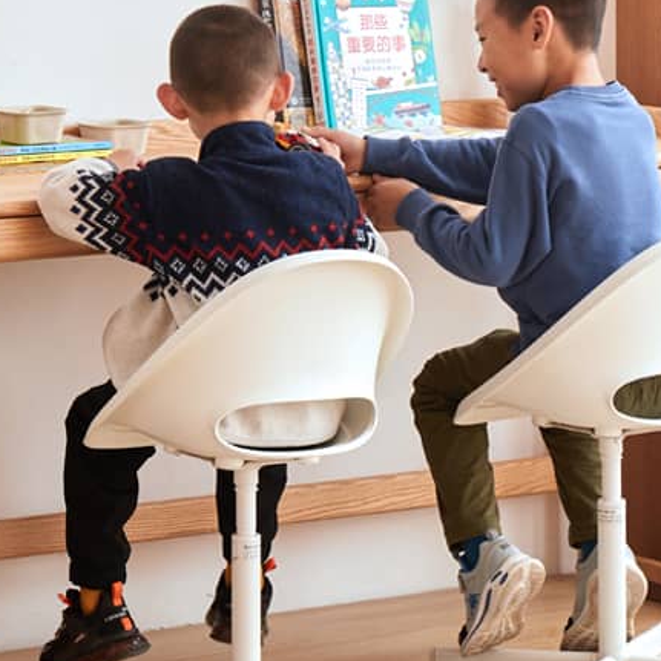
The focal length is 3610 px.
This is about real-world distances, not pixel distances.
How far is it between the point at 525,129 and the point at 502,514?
1621 millimetres

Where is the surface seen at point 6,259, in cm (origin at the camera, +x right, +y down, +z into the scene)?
(-42, -9, 471)

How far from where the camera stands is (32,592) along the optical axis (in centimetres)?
563

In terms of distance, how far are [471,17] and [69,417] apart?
4.61 ft

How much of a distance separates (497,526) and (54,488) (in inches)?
32.4

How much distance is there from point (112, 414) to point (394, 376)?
1638 mm

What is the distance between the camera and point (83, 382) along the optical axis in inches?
222

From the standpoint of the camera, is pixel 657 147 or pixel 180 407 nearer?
pixel 180 407

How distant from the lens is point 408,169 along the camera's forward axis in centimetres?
518

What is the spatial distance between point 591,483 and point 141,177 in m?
0.98

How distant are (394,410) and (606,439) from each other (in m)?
1.27

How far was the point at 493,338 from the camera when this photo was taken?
5.20 m

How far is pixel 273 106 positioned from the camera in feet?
15.6

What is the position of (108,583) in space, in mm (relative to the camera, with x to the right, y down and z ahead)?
(-306, 348, 4969)

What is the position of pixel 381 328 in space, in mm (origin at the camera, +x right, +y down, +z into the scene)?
(64, -2, 4534)

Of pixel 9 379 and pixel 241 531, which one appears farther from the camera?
pixel 9 379

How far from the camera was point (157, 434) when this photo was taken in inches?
178

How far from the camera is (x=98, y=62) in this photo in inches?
220

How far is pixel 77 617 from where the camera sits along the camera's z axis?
4.98 meters

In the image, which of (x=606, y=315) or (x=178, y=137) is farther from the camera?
(x=178, y=137)

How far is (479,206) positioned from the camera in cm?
528
